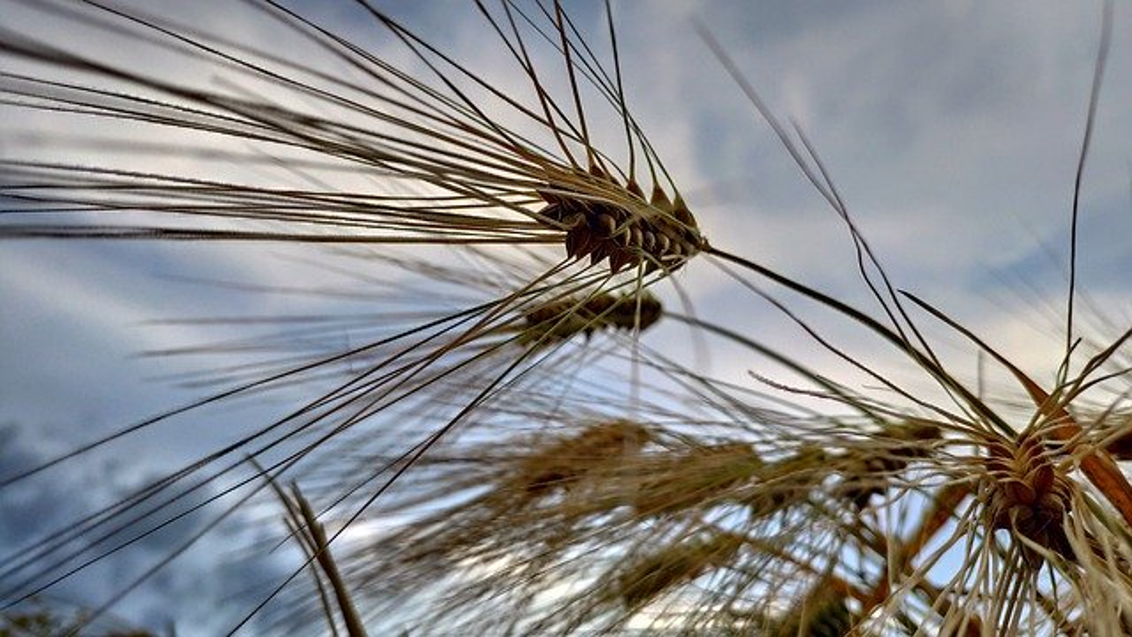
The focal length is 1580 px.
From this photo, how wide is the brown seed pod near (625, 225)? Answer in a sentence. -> The real-world width of the brown seed pod near (625, 225) is close to 2.1 cm.
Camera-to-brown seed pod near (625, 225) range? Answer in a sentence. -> The brown seed pod near (625, 225) has a depth from the camera of 37.0 cm.
